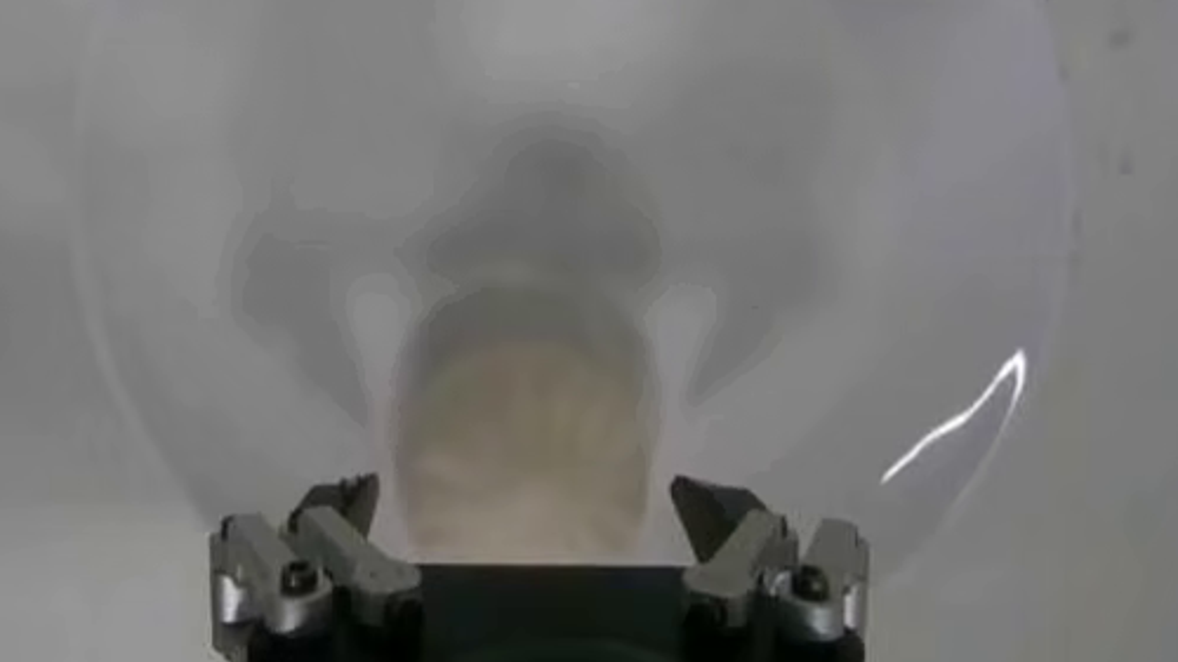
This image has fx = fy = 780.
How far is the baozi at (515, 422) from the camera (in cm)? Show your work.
Actual size ≈ 8.7 cm
Edge pixels: (396, 422), (658, 422)
Size in the image = 658 - 396 = 262 px
Distance = focal length · actual size / size in the image = 780 · 8.7 / 262 = 25.9 cm
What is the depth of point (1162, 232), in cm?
28.3
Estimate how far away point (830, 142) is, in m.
0.27
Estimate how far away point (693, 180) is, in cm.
26.4
